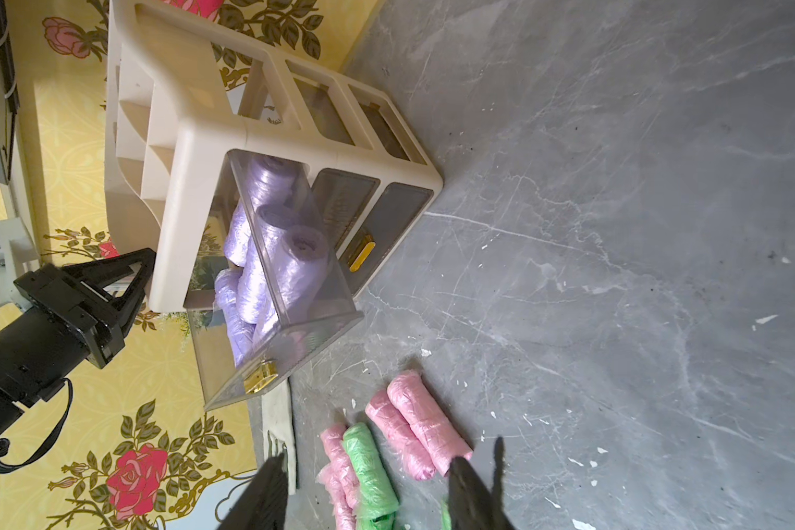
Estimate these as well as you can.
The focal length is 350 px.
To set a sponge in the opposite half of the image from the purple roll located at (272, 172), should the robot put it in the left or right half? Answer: right
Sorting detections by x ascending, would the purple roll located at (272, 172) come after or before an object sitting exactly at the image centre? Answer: before
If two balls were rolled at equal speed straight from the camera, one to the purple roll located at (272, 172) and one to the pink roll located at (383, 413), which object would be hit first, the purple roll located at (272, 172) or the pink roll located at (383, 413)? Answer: the purple roll
